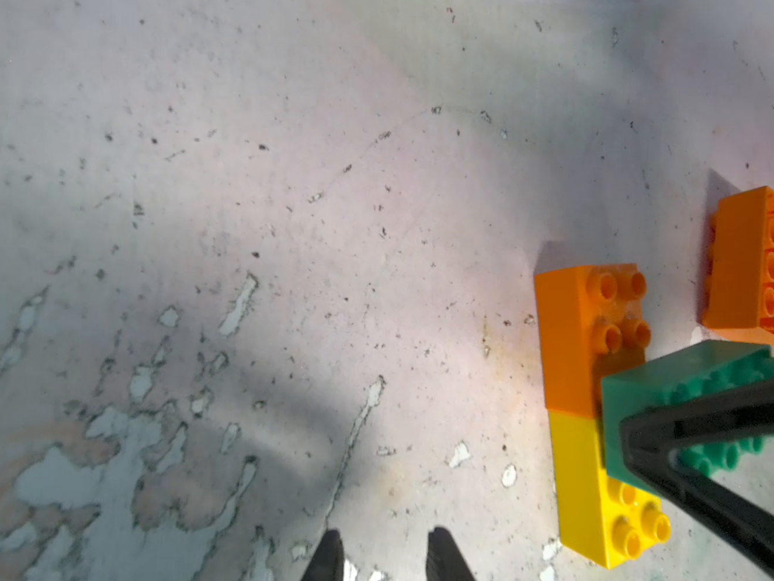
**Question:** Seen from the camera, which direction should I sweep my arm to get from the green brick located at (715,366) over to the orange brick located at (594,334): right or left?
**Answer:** left

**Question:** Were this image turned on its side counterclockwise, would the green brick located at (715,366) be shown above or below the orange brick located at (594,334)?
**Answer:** above

